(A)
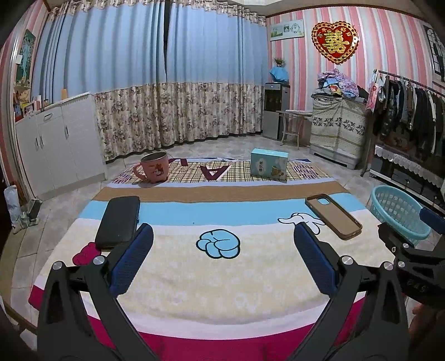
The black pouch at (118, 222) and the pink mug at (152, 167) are 0.19 metres apart.
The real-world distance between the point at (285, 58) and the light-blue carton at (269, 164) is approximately 3.09 metres.
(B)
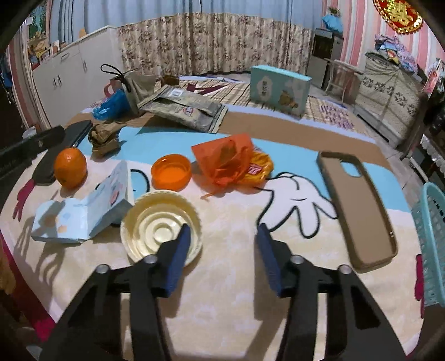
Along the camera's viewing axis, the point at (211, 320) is 0.08 metres out.
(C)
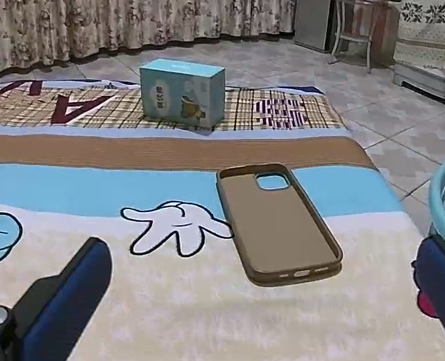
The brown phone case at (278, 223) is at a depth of 0.32 metres.
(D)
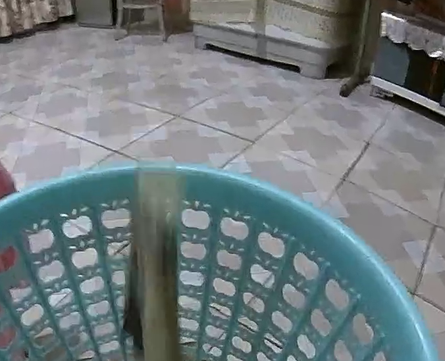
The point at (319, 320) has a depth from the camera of 0.21 metres.
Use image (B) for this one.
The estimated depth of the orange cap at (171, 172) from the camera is 0.17 metres.
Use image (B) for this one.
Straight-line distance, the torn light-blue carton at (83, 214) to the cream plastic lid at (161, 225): 0.09 metres.
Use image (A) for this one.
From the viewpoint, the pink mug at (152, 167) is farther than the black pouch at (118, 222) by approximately 0.16 metres.
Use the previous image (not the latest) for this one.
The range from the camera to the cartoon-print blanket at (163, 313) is 0.24 metres.
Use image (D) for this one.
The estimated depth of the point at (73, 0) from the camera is 2.68 metres.
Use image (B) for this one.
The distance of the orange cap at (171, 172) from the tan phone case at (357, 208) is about 0.20 metres.
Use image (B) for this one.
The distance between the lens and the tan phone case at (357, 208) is 0.14 metres.
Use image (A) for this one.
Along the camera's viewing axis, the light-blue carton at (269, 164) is 0.48 metres out.
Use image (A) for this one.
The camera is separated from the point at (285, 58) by 2.46 metres.
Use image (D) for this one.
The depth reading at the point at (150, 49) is 2.10 metres.
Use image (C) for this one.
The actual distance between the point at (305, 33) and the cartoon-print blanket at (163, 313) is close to 3.05 metres.
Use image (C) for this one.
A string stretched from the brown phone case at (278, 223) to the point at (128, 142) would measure 0.22 metres.
